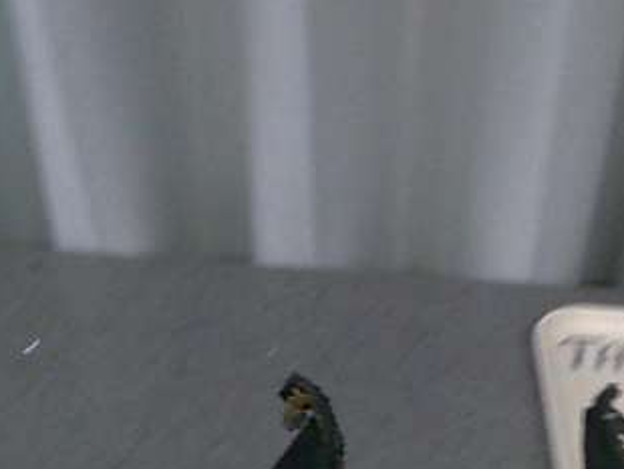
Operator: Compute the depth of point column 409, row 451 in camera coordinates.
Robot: 41 centimeters
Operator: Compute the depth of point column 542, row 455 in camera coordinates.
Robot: 40 centimeters
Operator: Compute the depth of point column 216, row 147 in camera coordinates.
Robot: 55 centimeters
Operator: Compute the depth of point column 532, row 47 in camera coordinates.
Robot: 47 centimeters
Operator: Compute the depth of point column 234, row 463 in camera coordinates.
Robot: 41 centimeters
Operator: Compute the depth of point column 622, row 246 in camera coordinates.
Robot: 54 centimeters
